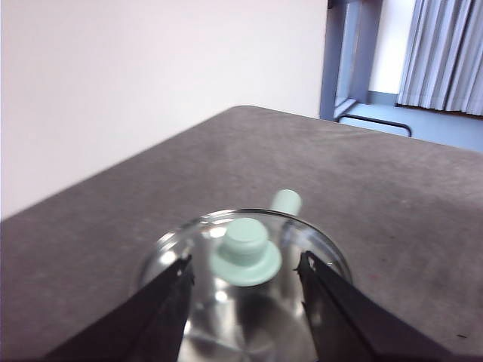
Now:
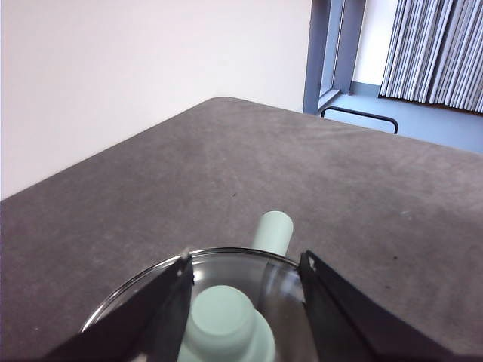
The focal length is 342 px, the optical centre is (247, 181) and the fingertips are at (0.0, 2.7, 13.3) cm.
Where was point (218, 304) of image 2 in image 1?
[244, 226]
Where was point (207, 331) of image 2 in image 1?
[235, 239]
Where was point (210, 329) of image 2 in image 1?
[237, 238]
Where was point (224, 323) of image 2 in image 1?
[246, 236]
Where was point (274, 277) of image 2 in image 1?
[288, 230]
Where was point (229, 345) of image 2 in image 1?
[249, 248]
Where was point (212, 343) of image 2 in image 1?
[238, 246]
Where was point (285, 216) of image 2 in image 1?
[296, 195]
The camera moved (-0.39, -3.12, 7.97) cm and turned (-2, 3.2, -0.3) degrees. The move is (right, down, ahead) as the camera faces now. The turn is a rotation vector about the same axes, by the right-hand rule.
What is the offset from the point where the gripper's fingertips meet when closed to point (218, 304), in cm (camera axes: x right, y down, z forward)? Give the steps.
Same point in image 1: (244, 226)
Lens distortion: small
Corrected for the turn = (244, 226) rotated by (2, -3.2, 0.3) degrees = (225, 214)
Parallax in y = 214 − 304 = -90 px
Pixels from centre = 214 − 181 = 33 px
Depth = (focal length × move down − pixels from centre × move ahead) / parallax = (342 × (-3.12) − 33 × 7.97) / (-90) = (-1067.04 − 263.01) / (-90) = -1330.05 / (-90) = 14.8 cm
Right of the camera = (x − centre x) × depth / focal length = (218 − 247) × 14.8 / 342 = -1.3 cm
Down from the camera = (y − centre y) × depth / focal length = (304 − 181) × 14.8 / 342 = 5.3 cm
Offset = (right, down, depth) − fingertips = (-1.3, 5.3, 14.8) − (0.0, 2.7, 13.3) = (-1.3, 2.6, 1.5) cm
Would closing now pinch that exact spot? no
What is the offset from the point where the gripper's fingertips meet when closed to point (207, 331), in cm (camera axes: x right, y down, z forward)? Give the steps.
Same point in image 1: (235, 239)
Lens distortion: small
Corrected for the turn = (235, 239) rotated by (2, -3.2, 0.3) degrees = (216, 227)
Parallax in y = 227 − 331 = -104 px
Pixels from centre = 227 − 181 = 46 px
Depth = (focal length × move down − pixels from centre × move ahead) / parallax = (342 × (-3.12) − 46 × 7.97) / (-104) = (-1067.04 − 366.62) / (-104) = -1433.66 / (-104) = 13.8 cm
Right of the camera = (x − centre x) × depth / focal length = (207 − 247) × 13.8 / 342 = -1.6 cm
Down from the camera = (y − centre y) × depth / focal length = (331 − 181) × 13.8 / 342 = 6.1 cm
Offset = (right, down, depth) − fingertips = (-1.6, 6.1, 13.8) − (0.0, 2.7, 13.3) = (-1.6, 3.4, 0.5) cm
Would closing now pinch that exact spot? no
